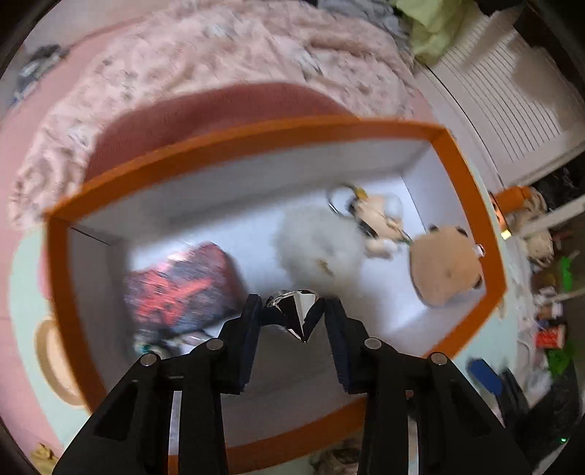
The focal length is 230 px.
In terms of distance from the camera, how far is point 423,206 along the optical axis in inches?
6.48

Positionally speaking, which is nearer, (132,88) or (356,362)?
(356,362)

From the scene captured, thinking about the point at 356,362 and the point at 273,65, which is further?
the point at 273,65

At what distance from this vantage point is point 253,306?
104mm

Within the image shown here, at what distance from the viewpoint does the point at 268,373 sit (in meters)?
0.126

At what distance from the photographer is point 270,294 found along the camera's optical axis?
5.40 inches

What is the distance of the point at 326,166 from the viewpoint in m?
0.132

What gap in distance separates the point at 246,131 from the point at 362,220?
0.300 feet

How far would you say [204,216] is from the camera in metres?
0.138

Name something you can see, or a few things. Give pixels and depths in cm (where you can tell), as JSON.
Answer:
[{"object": "metal ring", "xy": [303, 299]}, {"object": "open orange box", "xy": [472, 205], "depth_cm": 12.1}, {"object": "pink blanket", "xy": [205, 55]}, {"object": "white fluffy ball", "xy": [318, 245]}, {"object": "tan round plush", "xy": [446, 267], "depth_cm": 12.7}]

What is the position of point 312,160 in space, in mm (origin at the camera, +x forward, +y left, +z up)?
(121, -12, 48)

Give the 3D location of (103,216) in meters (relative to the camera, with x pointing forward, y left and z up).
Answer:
(0.088, 0.100, 0.015)

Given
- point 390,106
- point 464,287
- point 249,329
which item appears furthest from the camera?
point 390,106

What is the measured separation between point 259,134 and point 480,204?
152mm

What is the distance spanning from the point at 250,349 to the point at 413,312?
0.134m

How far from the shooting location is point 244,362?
0.073 m

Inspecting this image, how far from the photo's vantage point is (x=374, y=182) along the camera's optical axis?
17.0cm

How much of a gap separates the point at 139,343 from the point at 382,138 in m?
0.187
